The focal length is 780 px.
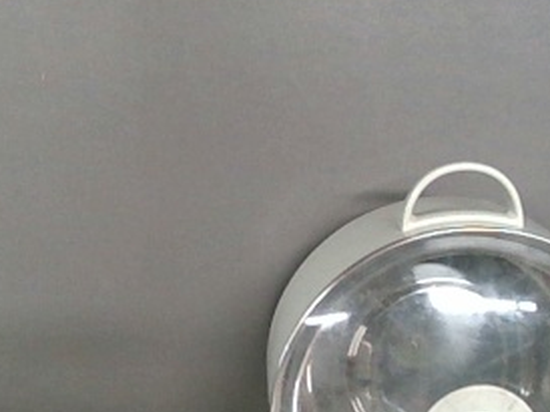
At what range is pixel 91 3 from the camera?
1.840ft

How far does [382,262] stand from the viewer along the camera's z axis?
46.5 centimetres

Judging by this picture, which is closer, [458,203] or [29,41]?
[458,203]

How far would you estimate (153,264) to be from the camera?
1.916 feet

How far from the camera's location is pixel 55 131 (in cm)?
57.2

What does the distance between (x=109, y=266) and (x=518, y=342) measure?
0.994 ft

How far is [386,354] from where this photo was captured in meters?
0.569

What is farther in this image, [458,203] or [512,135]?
[512,135]

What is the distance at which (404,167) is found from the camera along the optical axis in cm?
57.6

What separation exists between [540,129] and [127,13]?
0.309 metres

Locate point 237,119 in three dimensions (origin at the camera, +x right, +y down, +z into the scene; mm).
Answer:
(-27, -62, 571)

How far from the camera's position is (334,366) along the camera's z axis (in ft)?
1.773

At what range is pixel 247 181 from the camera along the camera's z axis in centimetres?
57.6

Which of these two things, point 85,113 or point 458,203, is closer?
point 458,203

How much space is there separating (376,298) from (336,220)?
3.27 inches

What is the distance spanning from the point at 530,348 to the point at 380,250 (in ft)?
0.518

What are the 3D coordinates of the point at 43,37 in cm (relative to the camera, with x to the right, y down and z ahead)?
(-16.7, -12.1, 56.4)
